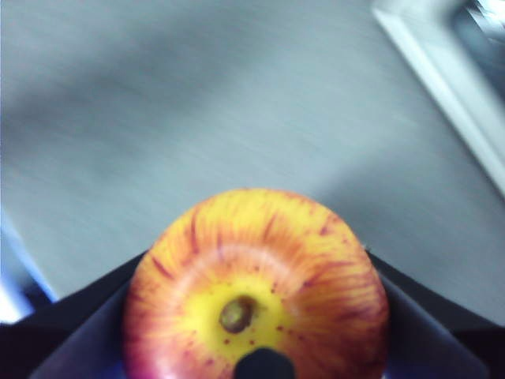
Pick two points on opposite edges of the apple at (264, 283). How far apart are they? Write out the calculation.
Real size ~ 7.1 cm
Endpoints: (130, 283), (381, 283)
Apparent size = 381 - 130 = 251 px
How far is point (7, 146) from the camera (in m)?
0.297
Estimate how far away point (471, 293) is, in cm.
34.9
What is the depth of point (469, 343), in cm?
7.6
